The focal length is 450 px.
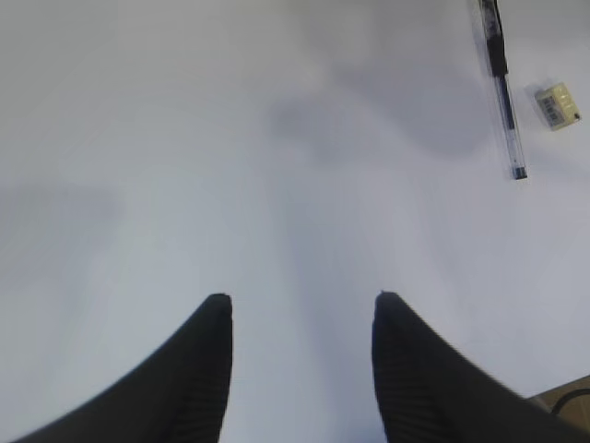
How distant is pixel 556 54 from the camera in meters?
0.367

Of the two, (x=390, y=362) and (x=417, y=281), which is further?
(x=417, y=281)

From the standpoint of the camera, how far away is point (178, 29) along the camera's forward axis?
33.9 cm

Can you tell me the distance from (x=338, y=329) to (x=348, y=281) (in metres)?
0.035

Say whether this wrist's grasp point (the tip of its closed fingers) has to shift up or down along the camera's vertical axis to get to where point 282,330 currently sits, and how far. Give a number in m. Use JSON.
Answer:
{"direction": "down", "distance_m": 0.058}

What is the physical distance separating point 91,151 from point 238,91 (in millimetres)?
114

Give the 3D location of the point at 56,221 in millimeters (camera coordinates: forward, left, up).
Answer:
(322, 168, -11)

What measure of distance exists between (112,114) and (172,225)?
9.1 centimetres

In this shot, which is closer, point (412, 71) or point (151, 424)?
point (151, 424)

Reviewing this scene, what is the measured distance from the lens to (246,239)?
1.089 ft

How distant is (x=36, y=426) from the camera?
31.0 cm

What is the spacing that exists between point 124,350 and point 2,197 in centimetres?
13.7

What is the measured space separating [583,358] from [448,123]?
20.6 cm

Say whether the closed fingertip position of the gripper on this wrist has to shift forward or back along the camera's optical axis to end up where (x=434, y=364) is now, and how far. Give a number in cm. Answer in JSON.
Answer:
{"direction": "back", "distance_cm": 3.7}

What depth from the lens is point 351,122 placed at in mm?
346

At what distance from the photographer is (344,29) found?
1.152 ft

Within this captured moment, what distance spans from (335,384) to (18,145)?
281 millimetres

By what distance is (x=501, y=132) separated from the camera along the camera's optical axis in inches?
14.02

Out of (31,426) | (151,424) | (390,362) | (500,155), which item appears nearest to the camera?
(151,424)

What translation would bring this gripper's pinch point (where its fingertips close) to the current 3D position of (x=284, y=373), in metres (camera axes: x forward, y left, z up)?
(0.206, 0.010, -0.088)

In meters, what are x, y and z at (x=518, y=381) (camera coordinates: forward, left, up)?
(0.340, -0.166, -0.130)

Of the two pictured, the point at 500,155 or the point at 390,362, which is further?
the point at 500,155

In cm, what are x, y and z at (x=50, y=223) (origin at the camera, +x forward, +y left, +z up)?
(32.1, 17.2, -1.2)

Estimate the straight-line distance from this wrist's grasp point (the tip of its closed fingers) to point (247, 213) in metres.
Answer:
0.218

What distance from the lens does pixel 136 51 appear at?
33.5 centimetres

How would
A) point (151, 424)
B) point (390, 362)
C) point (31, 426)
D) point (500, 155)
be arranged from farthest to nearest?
point (500, 155), point (31, 426), point (390, 362), point (151, 424)

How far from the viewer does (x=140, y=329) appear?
0.321m
